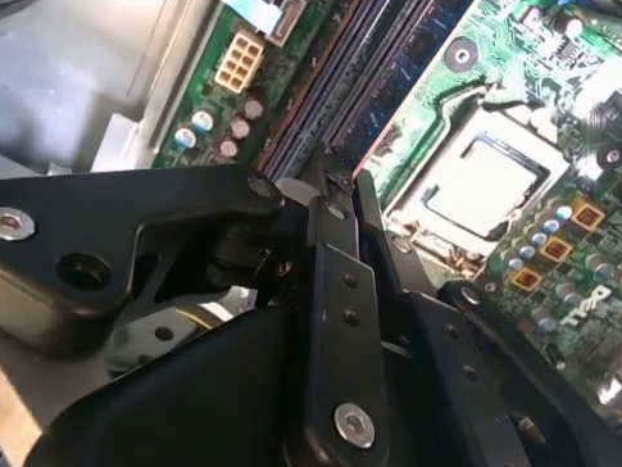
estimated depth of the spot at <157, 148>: 8.1 in
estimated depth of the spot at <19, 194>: 3.0 in
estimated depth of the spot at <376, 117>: 7.3 in
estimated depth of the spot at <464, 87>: 7.2 in
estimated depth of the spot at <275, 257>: 4.4 in
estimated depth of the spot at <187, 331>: 10.2 in
